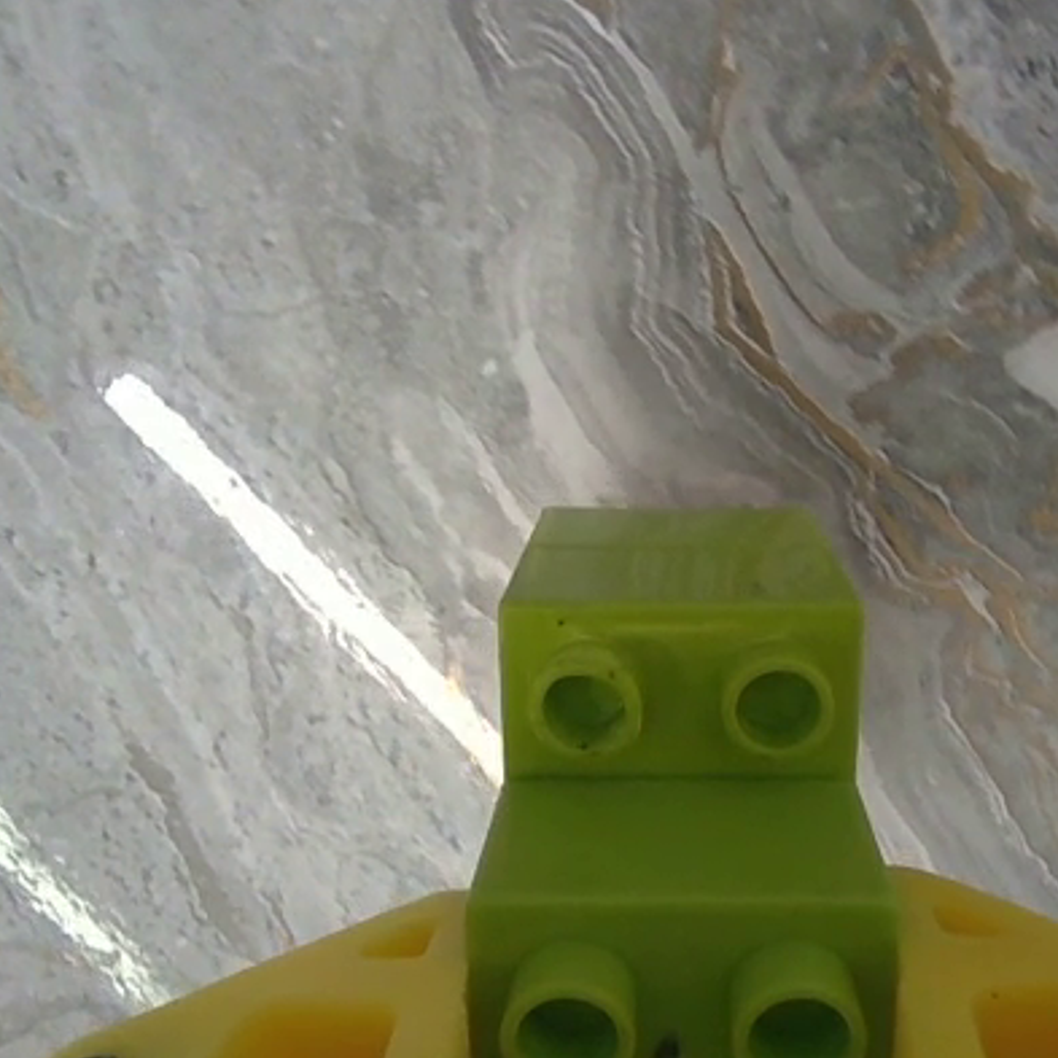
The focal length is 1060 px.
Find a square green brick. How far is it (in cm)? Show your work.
Pixel: (717, 913)
Opposite edges: (469, 978), (895, 978)
Size in the image = 895 - 469 = 426 px
True size ~ 3.0 cm
Depth = focal length * true size / size in the image = 1060 * 3.0 / 426 = 7.5 cm
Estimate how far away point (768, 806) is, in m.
0.087
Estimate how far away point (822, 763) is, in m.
0.091
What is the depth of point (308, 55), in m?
0.150
